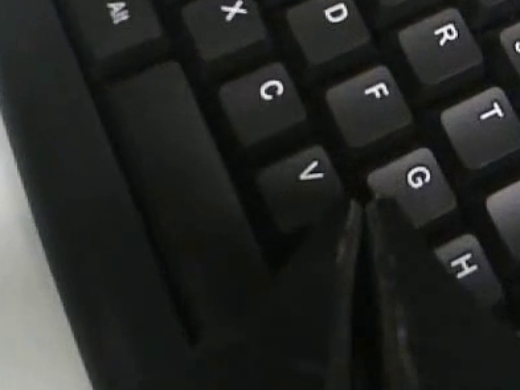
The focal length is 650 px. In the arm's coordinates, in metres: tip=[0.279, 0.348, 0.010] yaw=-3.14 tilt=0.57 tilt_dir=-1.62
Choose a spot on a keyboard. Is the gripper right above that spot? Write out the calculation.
Keyboard: at (258, 19)
Where the gripper would land: (361, 280)
Error right in the picture ≈ -0.022 m
Error up in the picture ≈ 0.052 m
Picture right, in the arm's axes = (cos(yaw), sin(yaw)) = (cos(-3.14), sin(-3.14)) = (-1.000, -0.002)
Picture up, in the arm's axes = (-sin(yaw), cos(yaw)) = (0.002, -1.000)
Move = error right × picture right + error up × picture up = -0.022 × (-1.000, -0.002) + 0.052 × (0.002, -1.000) = (0.022, -0.052) m
Target = tip + move = (0.279, 0.348) + (0.022, -0.052) = (0.301, 0.296) m
Length of the move = √(0.022² + (-0.052)²) = 0.056 m
Lined up (within 0.02 m)? 0.056 ≥ 0.02, so no
